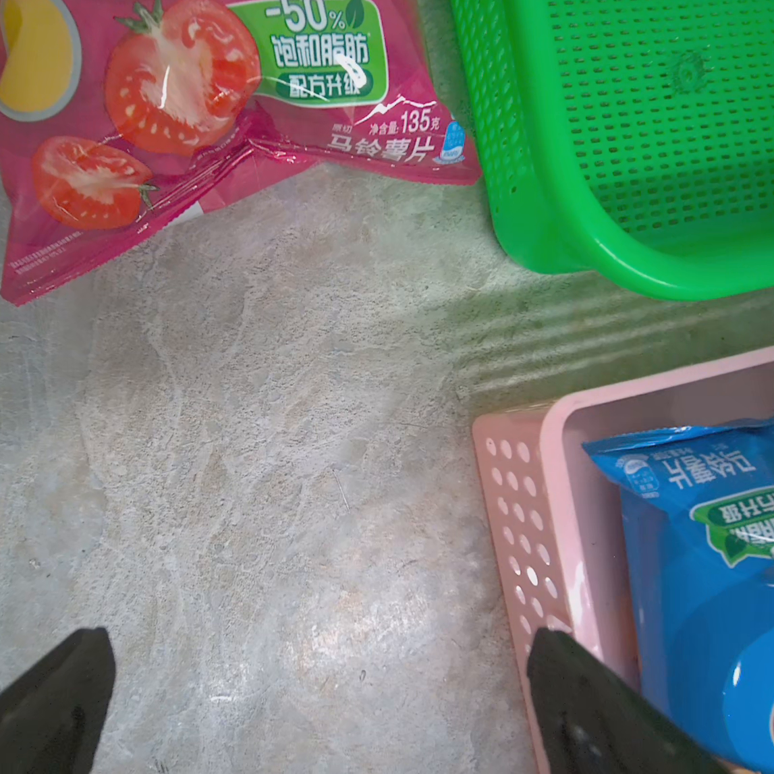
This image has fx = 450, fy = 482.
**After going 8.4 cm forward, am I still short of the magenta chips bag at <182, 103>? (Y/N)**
Y

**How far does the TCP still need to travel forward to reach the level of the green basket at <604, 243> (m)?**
0.104

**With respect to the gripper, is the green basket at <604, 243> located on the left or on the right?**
right

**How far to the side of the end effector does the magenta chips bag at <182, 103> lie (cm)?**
left: 4.9

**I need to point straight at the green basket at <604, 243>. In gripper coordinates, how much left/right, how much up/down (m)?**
right: 0.100; up: 0.057

